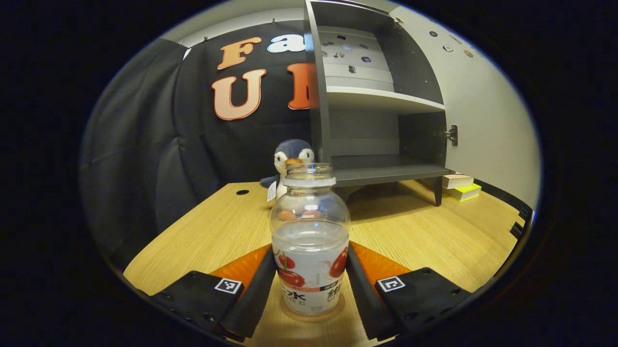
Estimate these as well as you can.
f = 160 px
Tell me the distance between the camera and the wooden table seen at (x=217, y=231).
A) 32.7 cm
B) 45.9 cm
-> A
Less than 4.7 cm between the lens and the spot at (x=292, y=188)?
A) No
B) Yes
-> A
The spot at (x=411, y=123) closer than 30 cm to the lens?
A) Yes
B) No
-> B
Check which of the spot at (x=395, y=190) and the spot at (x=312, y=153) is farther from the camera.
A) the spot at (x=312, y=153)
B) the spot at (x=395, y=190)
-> B
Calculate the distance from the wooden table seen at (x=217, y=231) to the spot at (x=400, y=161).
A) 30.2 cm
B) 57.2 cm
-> B
